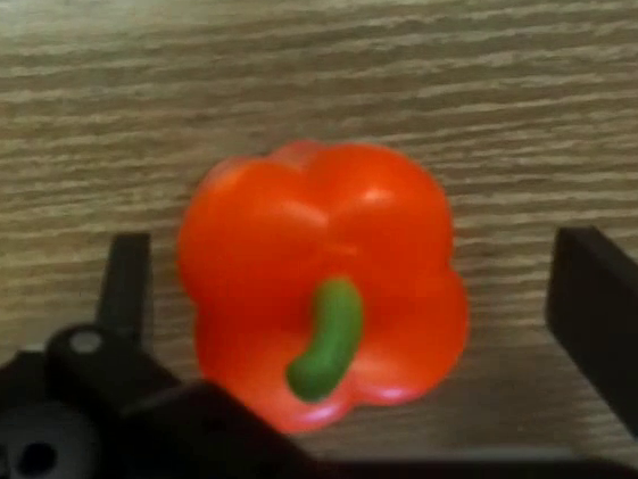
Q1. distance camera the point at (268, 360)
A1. 149 millimeters

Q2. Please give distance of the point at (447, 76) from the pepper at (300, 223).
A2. 67 millimeters

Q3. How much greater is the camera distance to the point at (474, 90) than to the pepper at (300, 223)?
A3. 49 millimeters

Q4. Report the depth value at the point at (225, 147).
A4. 190 millimeters

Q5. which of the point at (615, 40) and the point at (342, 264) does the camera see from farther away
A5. The point at (615, 40)

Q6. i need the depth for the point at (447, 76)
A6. 193 millimeters

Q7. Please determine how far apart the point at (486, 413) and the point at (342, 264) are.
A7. 80 millimeters

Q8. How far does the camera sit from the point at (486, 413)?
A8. 208 millimeters

